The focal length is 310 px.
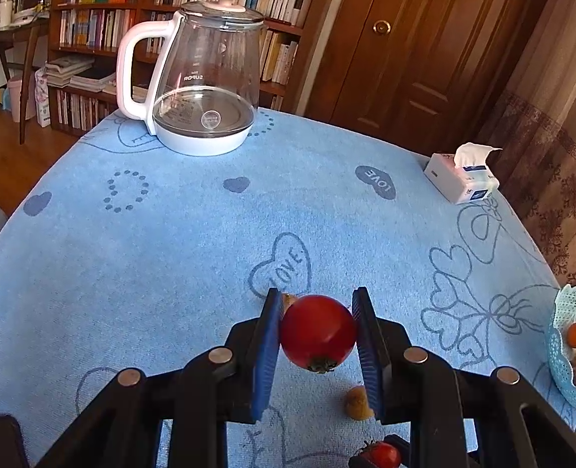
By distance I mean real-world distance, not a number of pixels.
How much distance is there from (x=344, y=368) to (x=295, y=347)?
15.2cm

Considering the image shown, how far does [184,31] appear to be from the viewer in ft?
0.946

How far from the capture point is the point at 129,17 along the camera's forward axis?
43.10 inches

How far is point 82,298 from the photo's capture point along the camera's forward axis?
209 millimetres

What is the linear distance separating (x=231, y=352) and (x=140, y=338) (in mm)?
165

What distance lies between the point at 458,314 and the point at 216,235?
0.272m

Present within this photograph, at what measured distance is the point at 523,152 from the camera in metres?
0.824

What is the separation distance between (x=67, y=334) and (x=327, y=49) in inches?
54.53

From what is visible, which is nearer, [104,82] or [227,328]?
[227,328]

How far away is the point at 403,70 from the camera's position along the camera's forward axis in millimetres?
1153

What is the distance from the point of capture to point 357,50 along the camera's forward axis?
45.51 inches

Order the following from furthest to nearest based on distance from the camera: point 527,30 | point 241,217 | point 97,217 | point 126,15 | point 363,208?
point 126,15 > point 527,30 > point 363,208 > point 241,217 > point 97,217

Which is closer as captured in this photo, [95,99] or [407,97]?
[407,97]

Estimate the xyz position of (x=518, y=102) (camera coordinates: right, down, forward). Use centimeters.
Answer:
(84.2, -48.0, 82.7)

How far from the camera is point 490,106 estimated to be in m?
1.113

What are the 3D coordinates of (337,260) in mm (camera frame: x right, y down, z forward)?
(51, 27, 317)

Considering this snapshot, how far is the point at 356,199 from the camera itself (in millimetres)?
400

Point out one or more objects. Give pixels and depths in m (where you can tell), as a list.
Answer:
- blue tablecloth [170,238]: 0.280 m
- glass kettle [201,77]
